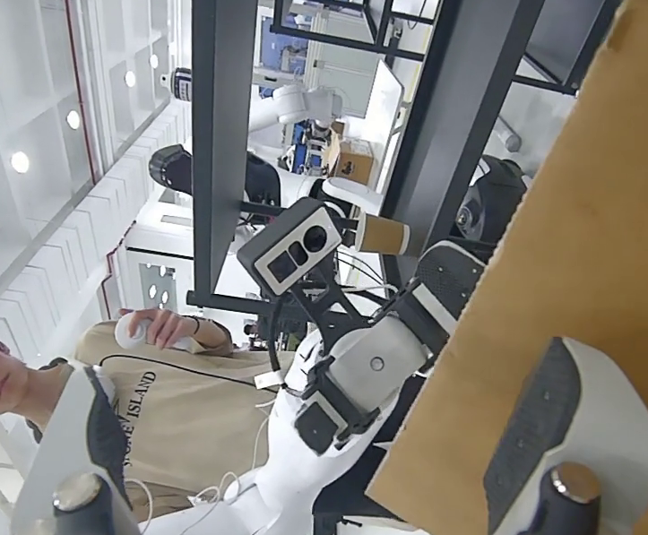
Figure out whether the point at 37,292 or the point at 240,96 is nearer the camera.
Answer:
point at 240,96
How far does the camera sit from the point at 215,418 in inches? Leave out the unit.
Answer:
30.9
If I drew a straight line from the point at 237,2 to the point at 37,292, how long would it be in inches? Leave out the unit.
Answer:
167.9
distance camera the point at 588,136
(Unit: inches) Leave out the unit.
Answer:
4.0
Can you tell how far the point at 238,86 is from the camera in inches? Leave out the unit.
Answer:
25.5
is the point at 237,2 closer than 40 inches to the camera
Answer yes or no.
Answer:
yes
Depth to the point at 2,290, please. (Unit: inches) Leave out the unit.
Answer:
151.0
